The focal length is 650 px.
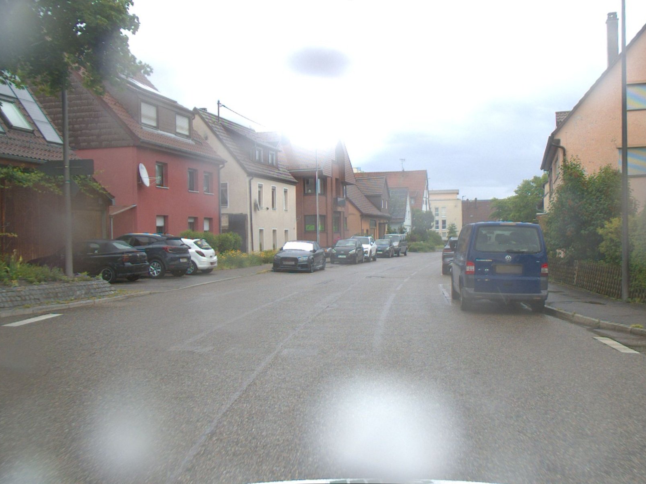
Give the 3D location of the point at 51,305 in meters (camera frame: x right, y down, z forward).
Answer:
(-5.51, 1.22, 13.45)

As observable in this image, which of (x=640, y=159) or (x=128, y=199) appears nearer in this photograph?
(x=640, y=159)

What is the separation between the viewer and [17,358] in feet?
28.0

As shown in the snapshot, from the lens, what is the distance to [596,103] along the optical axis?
27247 millimetres

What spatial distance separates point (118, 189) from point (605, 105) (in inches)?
838

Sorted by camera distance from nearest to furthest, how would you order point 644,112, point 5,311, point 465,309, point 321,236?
1. point 5,311
2. point 465,309
3. point 644,112
4. point 321,236

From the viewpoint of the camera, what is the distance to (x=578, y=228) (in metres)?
19.5

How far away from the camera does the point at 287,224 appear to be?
154 feet

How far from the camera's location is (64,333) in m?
10.8

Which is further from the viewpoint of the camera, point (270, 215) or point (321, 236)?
point (321, 236)

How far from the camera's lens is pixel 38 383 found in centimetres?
705

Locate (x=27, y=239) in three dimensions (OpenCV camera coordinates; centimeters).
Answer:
(-1016, -8, 2285)

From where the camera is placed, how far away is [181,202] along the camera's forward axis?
1281 inches

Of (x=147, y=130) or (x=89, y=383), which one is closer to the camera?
(x=89, y=383)

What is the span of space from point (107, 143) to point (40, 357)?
22209 millimetres

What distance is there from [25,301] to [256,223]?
93.4ft

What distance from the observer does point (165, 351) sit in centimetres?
916

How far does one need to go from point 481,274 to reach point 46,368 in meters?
9.06

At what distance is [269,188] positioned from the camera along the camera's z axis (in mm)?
43567

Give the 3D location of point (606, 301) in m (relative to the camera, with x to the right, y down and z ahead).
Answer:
(6.90, 1.39, 15.66)

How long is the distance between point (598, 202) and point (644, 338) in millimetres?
9028

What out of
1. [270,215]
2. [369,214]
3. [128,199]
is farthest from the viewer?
[369,214]

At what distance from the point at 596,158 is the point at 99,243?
19998 mm
